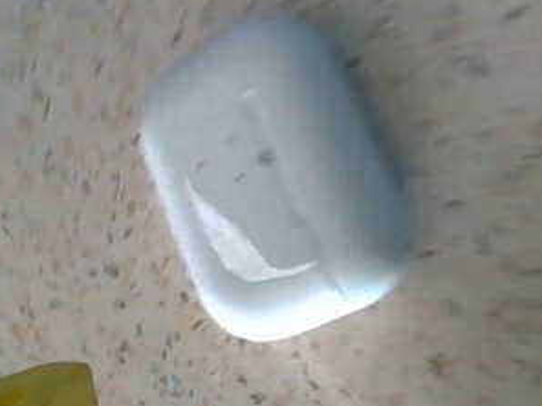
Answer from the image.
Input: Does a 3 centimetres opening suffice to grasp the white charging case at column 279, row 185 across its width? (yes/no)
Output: No.
